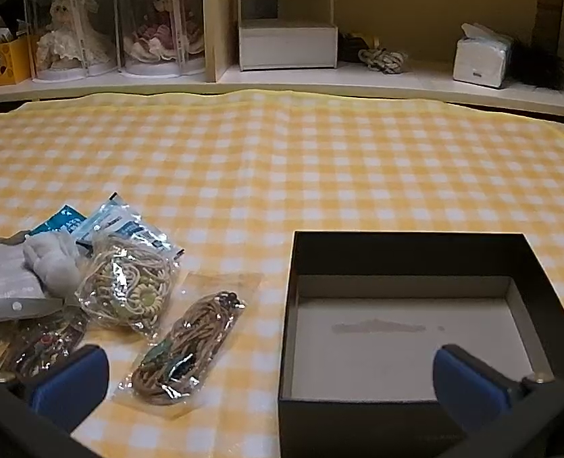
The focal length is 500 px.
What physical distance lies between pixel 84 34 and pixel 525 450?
0.978 meters

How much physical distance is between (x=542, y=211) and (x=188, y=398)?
44.7cm

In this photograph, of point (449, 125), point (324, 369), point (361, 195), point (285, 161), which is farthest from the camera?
point (449, 125)

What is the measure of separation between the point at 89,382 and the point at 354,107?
0.702 meters

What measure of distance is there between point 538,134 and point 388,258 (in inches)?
17.88

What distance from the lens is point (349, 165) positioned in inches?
24.55

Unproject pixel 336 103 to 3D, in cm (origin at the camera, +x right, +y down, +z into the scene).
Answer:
(8.5, -19.8, 77.2)

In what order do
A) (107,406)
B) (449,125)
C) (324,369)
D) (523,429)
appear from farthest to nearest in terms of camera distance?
(449,125) → (324,369) → (107,406) → (523,429)

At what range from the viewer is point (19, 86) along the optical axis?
0.881 m

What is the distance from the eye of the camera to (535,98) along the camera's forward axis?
77.8cm

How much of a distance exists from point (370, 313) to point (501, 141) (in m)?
0.409

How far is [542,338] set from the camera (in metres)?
0.341

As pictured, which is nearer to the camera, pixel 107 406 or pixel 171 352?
pixel 107 406

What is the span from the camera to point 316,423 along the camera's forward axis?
272 mm

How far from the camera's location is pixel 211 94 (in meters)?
0.811

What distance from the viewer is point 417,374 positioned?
14.21 inches

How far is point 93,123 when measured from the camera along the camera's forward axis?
0.723m

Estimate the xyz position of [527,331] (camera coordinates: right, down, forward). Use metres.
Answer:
(0.201, 0.084, 0.371)

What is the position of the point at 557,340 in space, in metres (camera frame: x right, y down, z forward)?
(0.198, 0.080, 0.316)

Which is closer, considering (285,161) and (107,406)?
(107,406)

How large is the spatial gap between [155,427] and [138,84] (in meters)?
0.654

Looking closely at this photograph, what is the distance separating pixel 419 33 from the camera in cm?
95.2

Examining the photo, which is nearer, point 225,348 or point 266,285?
point 225,348
